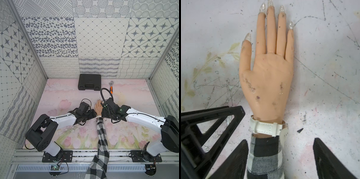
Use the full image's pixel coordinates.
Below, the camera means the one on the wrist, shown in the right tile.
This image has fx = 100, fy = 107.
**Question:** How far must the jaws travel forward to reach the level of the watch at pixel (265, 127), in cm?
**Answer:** About 4.2 centimetres along the axis.

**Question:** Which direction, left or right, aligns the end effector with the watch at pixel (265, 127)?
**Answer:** Left!

